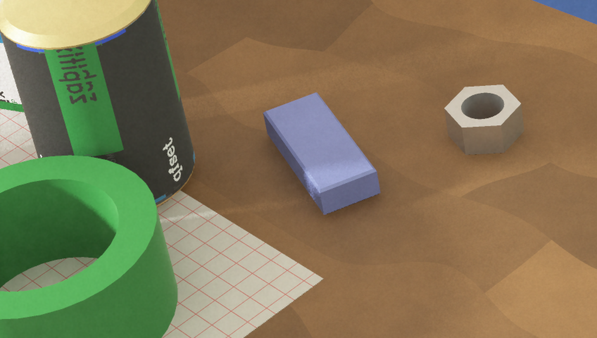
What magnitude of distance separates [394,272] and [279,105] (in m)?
0.148

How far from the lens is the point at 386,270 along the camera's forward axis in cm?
90.9

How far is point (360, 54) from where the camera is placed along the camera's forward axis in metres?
1.043

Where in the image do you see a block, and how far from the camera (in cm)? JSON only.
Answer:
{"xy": [322, 153], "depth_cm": 95.7}

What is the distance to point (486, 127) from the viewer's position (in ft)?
3.123

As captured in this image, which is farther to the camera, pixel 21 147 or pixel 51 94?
pixel 21 147

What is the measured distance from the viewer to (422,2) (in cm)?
107.1

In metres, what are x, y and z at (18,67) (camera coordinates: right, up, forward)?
(-0.128, 0.047, 0.922)

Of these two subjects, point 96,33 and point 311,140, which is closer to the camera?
point 96,33

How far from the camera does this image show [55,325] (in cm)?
85.3

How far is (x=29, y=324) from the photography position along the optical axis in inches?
33.51

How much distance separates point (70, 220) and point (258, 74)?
15.6cm

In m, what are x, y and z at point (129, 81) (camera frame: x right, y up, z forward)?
(-0.078, 0.040, 0.919)

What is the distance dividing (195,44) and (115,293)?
0.807ft

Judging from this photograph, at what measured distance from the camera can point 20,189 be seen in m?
0.922

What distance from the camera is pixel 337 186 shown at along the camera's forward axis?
93.8 centimetres

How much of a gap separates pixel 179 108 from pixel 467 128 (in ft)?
0.452
